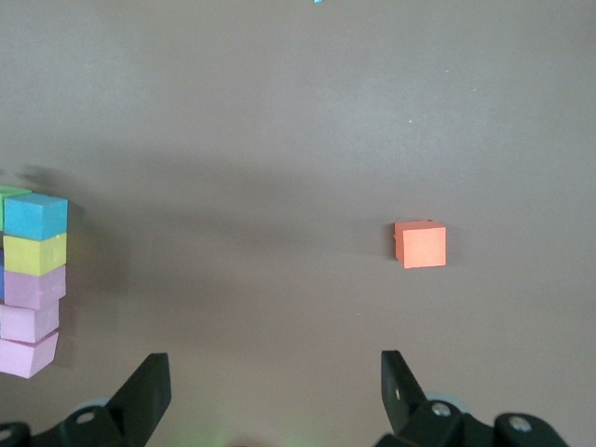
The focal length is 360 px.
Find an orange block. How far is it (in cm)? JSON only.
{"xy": [421, 245], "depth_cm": 52.3}
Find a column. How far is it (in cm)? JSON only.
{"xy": [34, 270], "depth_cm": 56.5}
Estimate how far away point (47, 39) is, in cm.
54.8
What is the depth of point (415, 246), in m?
0.523
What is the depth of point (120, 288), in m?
0.636
